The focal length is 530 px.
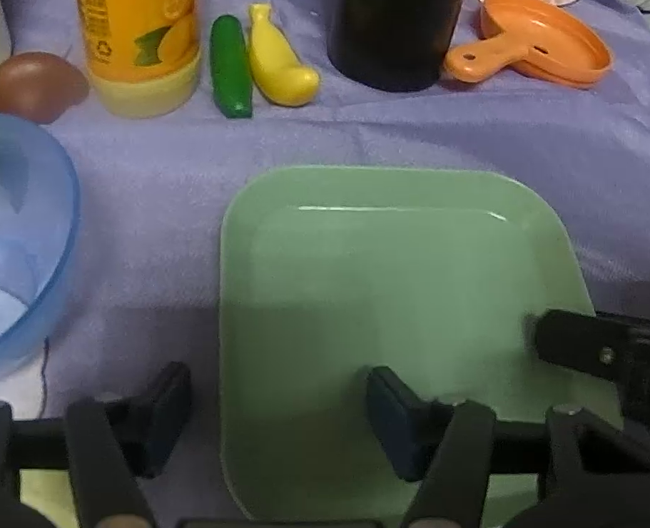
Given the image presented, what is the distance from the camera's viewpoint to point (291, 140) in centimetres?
22.9

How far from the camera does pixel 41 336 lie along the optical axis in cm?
14.9

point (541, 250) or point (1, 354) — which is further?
point (541, 250)

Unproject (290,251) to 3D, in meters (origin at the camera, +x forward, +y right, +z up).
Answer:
(0.198, -0.013, 0.005)

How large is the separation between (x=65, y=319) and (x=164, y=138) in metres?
0.09

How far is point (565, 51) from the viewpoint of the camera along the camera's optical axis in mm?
309

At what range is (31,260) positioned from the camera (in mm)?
182

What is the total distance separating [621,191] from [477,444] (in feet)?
0.72

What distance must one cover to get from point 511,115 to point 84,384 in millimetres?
237

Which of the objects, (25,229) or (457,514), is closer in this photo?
(457,514)

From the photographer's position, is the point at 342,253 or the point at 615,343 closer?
the point at 615,343

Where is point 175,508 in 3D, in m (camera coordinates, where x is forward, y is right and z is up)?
(0.144, -0.044, -0.075)

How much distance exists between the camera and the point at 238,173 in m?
0.22

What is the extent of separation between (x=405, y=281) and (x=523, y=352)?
0.173 feet

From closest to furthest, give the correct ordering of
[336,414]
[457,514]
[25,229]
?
[457,514]
[336,414]
[25,229]

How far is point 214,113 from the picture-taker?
0.778 ft

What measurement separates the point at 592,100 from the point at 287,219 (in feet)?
0.69

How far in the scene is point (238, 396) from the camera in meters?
0.16

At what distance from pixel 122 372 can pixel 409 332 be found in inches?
3.93

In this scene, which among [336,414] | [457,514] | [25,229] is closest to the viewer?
[457,514]

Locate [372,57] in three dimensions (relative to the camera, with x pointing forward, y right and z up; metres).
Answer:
(0.252, 0.025, 0.103)

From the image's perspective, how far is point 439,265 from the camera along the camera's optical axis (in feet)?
0.67

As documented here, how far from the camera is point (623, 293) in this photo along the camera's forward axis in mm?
213
